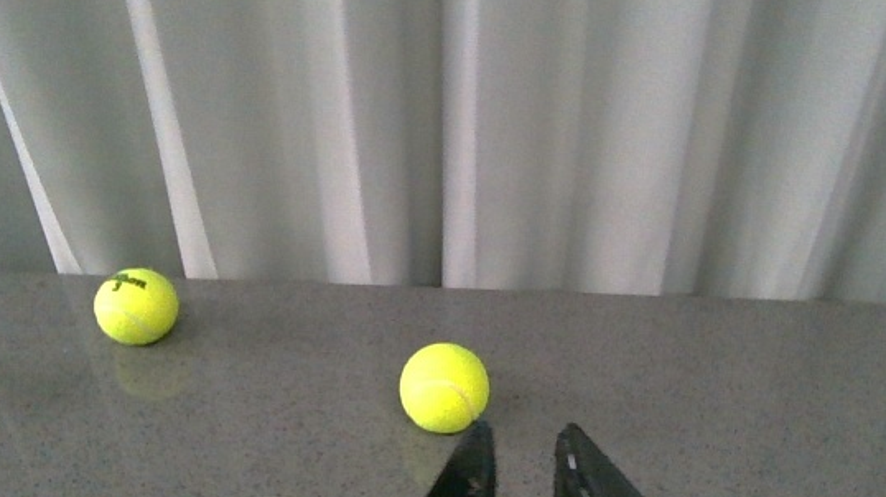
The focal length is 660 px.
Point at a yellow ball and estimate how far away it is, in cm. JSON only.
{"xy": [445, 387], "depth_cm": 46.9}
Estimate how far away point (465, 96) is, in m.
0.587
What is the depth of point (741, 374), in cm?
57.4
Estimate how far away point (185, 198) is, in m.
0.655
